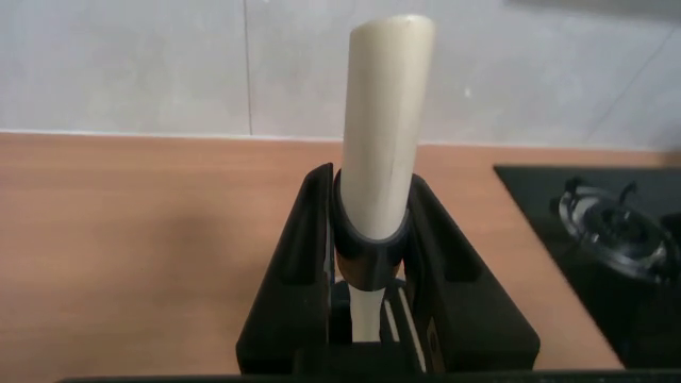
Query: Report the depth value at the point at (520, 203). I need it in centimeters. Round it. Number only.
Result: 68
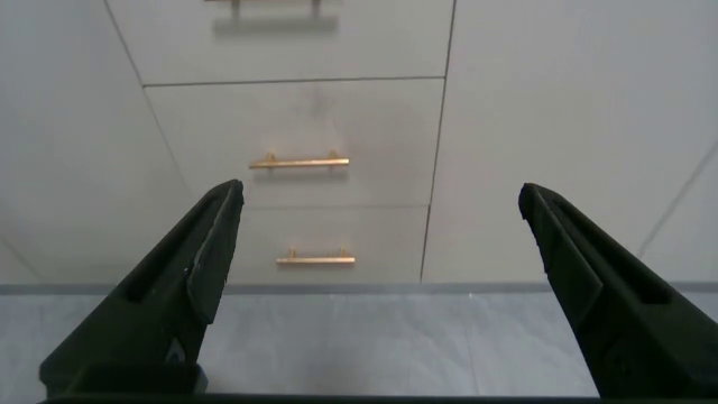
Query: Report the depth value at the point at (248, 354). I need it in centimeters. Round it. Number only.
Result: 78
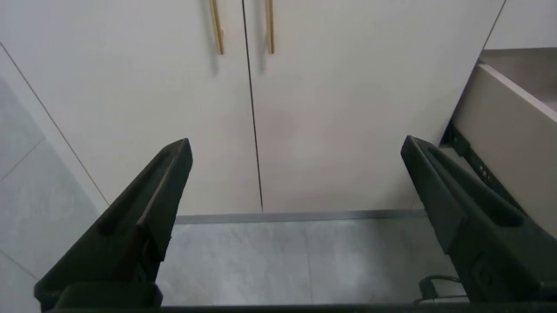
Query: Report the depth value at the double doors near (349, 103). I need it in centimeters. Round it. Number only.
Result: 56
